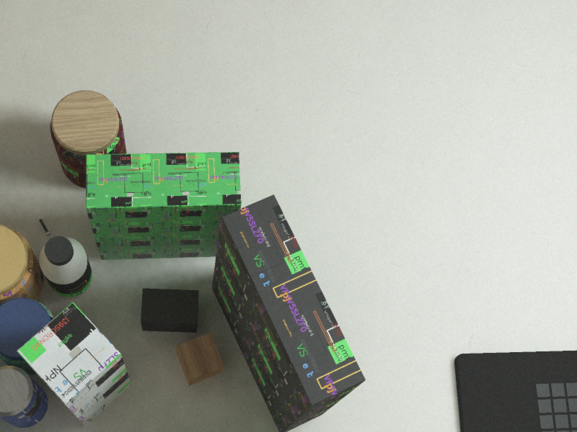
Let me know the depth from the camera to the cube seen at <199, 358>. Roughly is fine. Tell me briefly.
Somewhere near 1.18 meters.

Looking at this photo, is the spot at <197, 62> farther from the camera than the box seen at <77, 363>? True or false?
True

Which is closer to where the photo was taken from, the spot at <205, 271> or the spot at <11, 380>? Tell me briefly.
The spot at <11, 380> is the nearer one.

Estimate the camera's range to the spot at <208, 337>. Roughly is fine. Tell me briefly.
1.18 meters from the camera.

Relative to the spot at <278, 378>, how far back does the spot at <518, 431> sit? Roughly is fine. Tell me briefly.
I'd say 0.19 meters.

